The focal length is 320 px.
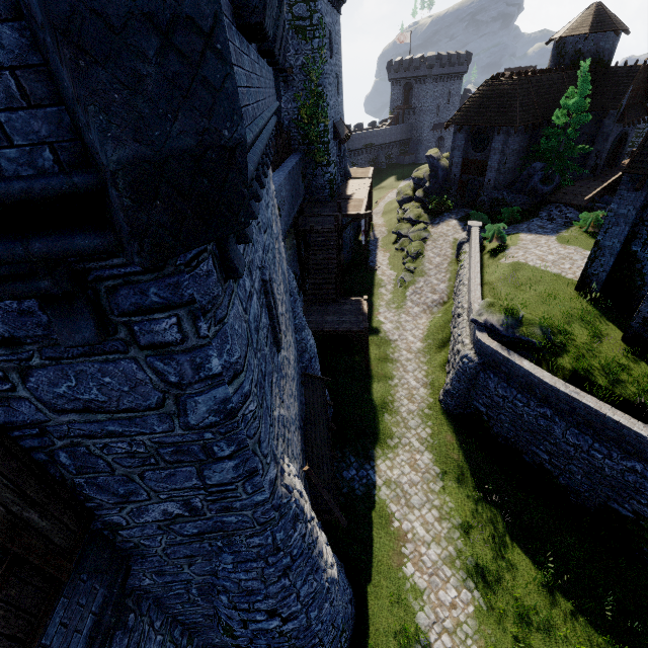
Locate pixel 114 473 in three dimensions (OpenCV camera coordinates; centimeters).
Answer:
(-267, 191, 414)

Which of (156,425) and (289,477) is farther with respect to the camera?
(289,477)

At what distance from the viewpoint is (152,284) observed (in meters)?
2.67

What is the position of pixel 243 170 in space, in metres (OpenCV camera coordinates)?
(-0.55, -1.05, 2.22)

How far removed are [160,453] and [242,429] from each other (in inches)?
40.6

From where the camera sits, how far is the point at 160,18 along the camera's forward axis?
1.55 m

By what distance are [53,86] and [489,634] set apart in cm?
1582

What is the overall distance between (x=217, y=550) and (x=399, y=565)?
9.55 m

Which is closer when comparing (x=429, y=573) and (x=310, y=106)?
(x=429, y=573)

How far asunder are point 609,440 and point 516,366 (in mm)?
3727

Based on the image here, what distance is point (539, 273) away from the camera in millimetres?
18891

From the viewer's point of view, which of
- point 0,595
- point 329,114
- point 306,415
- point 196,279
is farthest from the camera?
point 329,114

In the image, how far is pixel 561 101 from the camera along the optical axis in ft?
86.0

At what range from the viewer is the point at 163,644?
23.8 ft

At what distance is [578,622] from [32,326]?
16496 millimetres

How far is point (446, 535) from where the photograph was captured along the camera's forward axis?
12859 millimetres

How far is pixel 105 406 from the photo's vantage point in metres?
3.43

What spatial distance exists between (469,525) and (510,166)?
98.5 ft

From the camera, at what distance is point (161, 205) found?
191 cm

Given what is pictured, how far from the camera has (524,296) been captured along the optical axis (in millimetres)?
17234

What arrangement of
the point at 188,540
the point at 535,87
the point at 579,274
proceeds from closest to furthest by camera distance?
1. the point at 188,540
2. the point at 579,274
3. the point at 535,87

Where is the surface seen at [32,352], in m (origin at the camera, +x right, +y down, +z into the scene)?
(-2.65, 0.26, 2.96)
